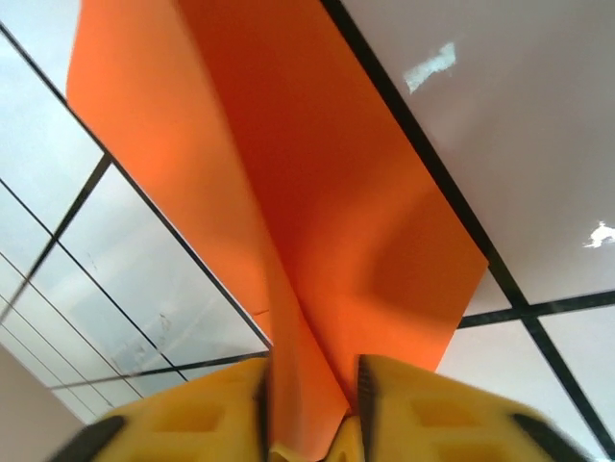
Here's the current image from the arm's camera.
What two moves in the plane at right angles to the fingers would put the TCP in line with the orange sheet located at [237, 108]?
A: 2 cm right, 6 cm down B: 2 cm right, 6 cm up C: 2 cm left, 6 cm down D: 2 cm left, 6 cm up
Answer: D
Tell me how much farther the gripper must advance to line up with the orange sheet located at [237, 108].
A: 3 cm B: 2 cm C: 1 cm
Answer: A
